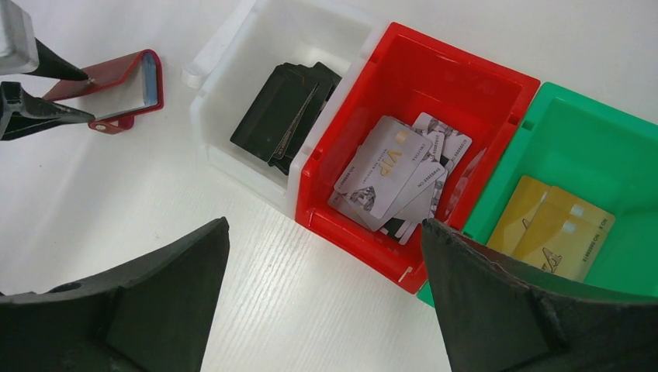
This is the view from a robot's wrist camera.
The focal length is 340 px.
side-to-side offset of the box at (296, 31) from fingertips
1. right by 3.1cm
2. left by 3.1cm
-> 2.
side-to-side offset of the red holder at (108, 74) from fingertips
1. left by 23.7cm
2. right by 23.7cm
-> 1.
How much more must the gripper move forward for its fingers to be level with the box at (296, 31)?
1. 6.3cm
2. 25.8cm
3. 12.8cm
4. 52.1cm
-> 2.
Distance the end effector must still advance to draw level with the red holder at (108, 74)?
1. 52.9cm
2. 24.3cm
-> 2.
